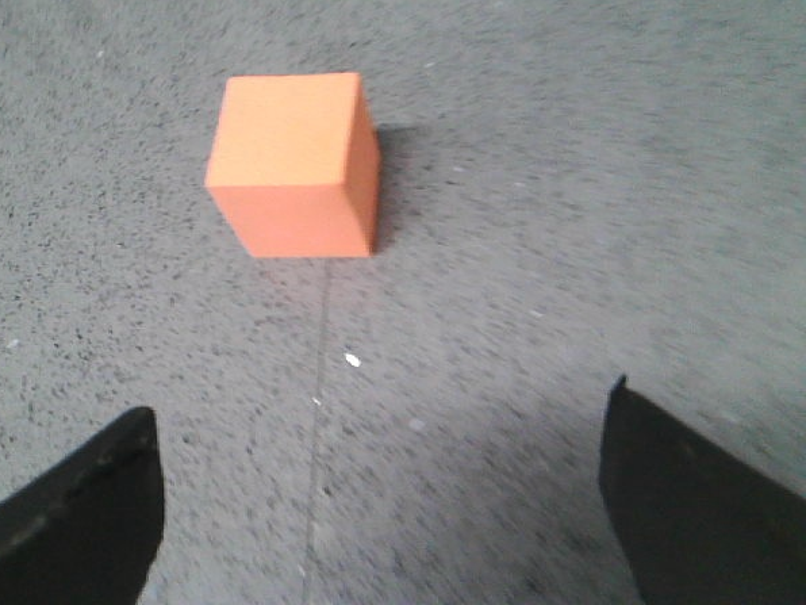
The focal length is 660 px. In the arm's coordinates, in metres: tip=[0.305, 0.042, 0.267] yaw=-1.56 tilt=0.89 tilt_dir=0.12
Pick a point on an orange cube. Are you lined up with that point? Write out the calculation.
Orange cube: pixel (294, 167)
Going straight down, the gripper lands at: (444, 560)
Gap right in the image ≈ -0.048 m
Gap up in the image ≈ 0.144 m
Image right, in the arm's axes = (cos(yaw), sin(yaw)) = (cos(-1.56), sin(-1.56)) = (0.011, -1.000)
Image up, in the arm's axes = (-sin(yaw), cos(yaw)) = (1.000, 0.011)
Move = gap right × image right + gap up × image up = -0.048 × (0.011, -1.000) + 0.144 × (1.000, 0.011) = (0.143, 0.050) m
New position = tip + move = (0.305, 0.042) + (0.143, 0.050) = (0.448, 0.092) m
Distance to move = √(0.143² + 0.050²) = 0.151 m
Lined up (within 0.02 m)? 0.151 ≥ 0.02, so no
